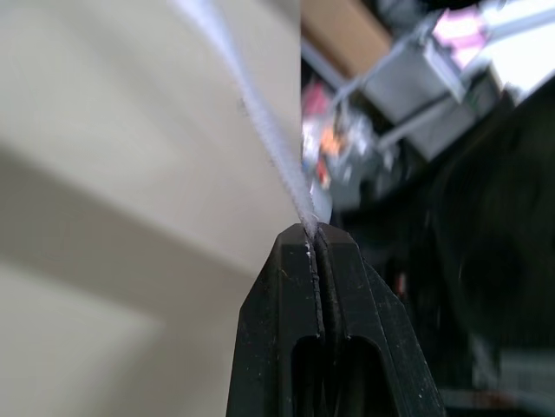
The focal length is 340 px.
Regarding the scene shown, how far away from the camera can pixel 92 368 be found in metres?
0.073

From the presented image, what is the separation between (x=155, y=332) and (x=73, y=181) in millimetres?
45

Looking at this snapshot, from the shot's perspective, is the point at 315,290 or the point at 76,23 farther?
the point at 76,23

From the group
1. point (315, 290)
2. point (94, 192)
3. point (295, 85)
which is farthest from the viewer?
point (295, 85)

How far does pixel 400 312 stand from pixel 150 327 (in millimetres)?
60

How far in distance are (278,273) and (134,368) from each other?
0.137 feet

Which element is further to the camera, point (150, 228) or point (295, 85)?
point (295, 85)

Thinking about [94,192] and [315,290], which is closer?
[315,290]

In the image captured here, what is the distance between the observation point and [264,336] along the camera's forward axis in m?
0.060

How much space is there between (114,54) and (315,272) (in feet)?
0.338

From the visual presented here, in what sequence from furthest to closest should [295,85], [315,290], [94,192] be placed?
[295,85]
[94,192]
[315,290]

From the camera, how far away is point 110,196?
0.095 meters

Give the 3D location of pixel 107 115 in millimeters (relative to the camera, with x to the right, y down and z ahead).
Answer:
(-53, -29, 105)

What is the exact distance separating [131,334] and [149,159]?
0.053m

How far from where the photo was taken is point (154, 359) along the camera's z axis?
82 mm

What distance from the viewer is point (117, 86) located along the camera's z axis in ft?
0.367

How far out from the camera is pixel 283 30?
22.1cm

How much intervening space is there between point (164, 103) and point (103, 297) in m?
0.071

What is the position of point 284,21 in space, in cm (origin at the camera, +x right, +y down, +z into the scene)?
(0.4, -12.6, 22.9)

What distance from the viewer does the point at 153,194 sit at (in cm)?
10.4

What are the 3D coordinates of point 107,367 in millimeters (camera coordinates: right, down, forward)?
(-38, 35, 75)

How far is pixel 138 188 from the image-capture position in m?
0.102

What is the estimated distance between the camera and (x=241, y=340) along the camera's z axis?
60 mm
